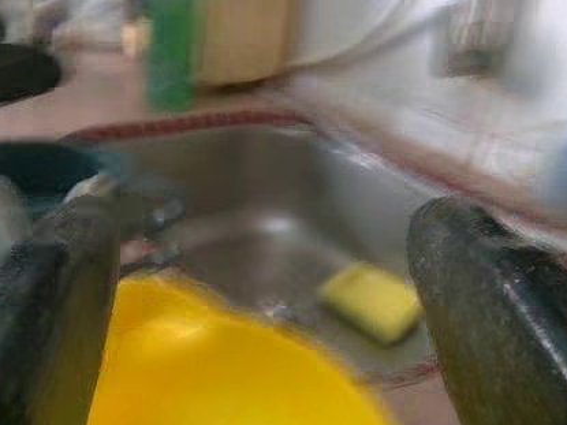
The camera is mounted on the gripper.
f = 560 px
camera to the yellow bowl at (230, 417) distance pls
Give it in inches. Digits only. 8.3
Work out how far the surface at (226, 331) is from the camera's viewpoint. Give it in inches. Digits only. 8.4
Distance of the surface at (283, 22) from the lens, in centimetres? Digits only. 76.8
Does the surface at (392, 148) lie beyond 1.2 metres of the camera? Nope.
